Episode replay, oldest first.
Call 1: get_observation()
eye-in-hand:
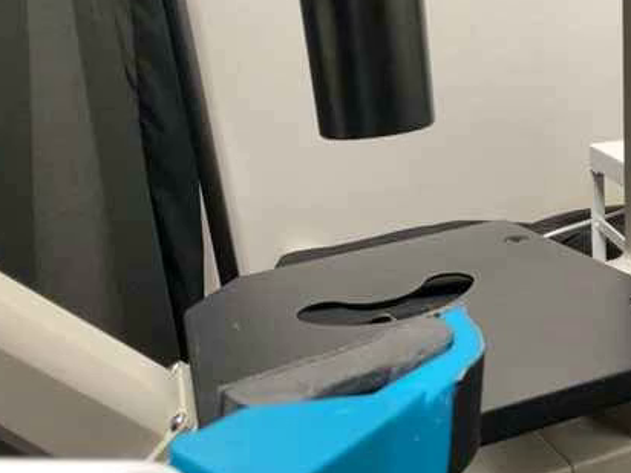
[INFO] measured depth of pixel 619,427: 280 mm
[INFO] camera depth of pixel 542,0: 951 mm
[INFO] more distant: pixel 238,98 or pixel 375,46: Pixel 238,98
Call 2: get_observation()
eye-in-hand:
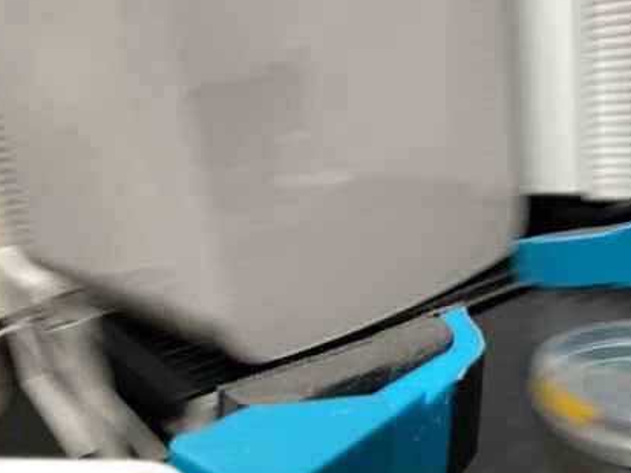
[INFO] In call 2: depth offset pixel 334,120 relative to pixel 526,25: -116 mm
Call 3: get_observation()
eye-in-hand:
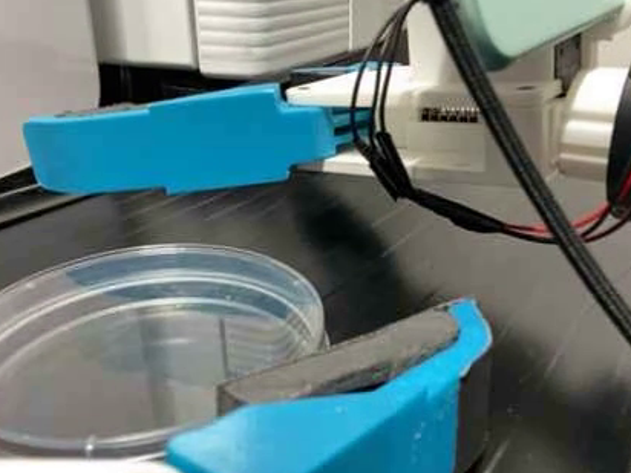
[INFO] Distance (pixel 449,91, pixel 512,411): 100 mm
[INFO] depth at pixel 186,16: 378 mm
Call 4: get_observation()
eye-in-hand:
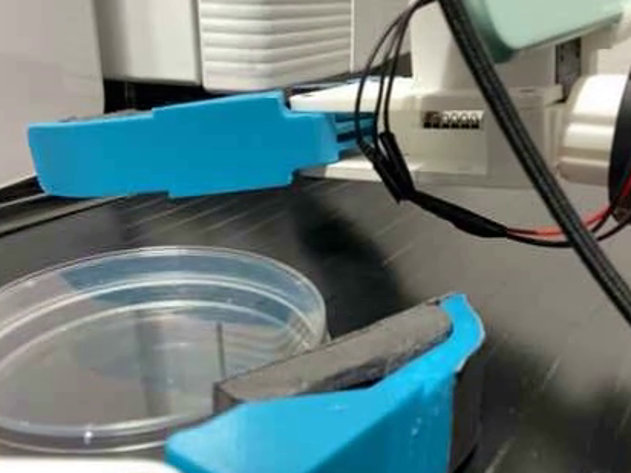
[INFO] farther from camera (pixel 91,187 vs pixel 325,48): Pixel 325,48
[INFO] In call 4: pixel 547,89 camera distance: 207 mm
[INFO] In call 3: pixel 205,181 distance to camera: 247 mm
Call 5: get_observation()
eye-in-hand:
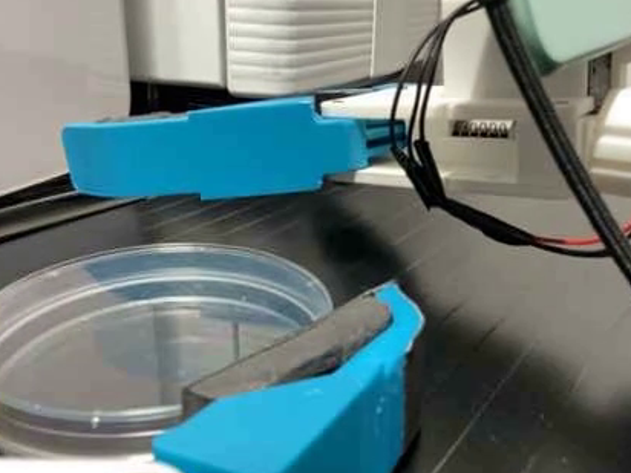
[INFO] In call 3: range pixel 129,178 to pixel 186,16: 165 mm
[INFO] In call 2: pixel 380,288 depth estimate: 402 mm
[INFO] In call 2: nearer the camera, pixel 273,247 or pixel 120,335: Pixel 273,247
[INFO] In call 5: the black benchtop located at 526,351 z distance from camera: 220 mm
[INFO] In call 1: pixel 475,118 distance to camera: 1005 mm
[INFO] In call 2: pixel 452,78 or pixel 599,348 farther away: Pixel 452,78
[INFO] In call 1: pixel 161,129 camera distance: 1033 mm
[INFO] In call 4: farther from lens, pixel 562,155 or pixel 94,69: Pixel 94,69
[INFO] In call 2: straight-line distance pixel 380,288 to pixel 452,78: 142 mm
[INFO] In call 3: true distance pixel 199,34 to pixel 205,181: 161 mm
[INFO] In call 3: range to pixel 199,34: 379 mm
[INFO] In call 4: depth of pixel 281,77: 400 mm
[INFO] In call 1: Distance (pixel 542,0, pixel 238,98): 457 mm
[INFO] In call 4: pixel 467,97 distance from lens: 222 mm
